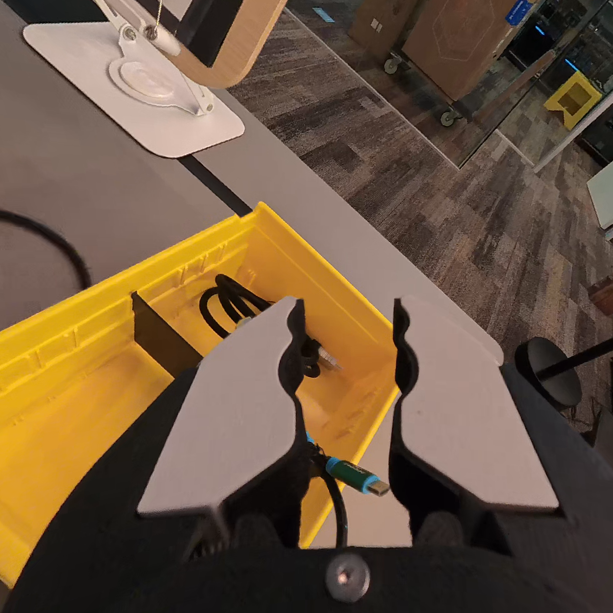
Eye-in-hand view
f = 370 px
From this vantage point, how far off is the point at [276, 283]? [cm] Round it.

40 centimetres.

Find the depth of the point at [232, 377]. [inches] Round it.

4 inches.

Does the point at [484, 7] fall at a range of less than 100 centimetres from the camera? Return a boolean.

False

